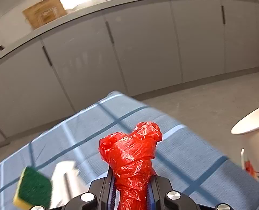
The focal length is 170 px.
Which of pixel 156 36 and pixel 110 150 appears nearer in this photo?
pixel 110 150

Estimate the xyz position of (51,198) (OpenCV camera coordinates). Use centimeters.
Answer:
(-11.9, 13.8, 20.0)

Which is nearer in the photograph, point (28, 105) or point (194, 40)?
point (194, 40)

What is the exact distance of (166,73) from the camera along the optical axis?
1.168 m

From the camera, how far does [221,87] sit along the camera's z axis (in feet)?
3.921

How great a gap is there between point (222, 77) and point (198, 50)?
1.179 ft

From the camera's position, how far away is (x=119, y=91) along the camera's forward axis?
1198 millimetres

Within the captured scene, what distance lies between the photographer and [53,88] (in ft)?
3.625

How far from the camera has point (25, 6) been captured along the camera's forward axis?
45.87 inches

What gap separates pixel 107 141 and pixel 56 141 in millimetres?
284

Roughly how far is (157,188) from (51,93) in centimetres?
120.0

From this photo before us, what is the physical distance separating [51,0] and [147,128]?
150.5 cm

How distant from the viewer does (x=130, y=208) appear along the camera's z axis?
0.264 ft

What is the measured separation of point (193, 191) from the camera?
189 mm

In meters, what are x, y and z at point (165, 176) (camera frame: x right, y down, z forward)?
(0.053, 0.102, 0.221)

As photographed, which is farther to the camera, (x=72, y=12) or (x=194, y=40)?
(x=194, y=40)

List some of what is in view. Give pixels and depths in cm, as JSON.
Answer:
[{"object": "green-yellow sponge", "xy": [33, 187], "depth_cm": 18.8}, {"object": "crumpled red plastic bag", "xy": [135, 163], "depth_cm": 9.6}, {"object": "blue checked tablecloth", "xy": [183, 147], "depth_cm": 25.6}]

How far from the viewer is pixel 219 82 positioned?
1259mm
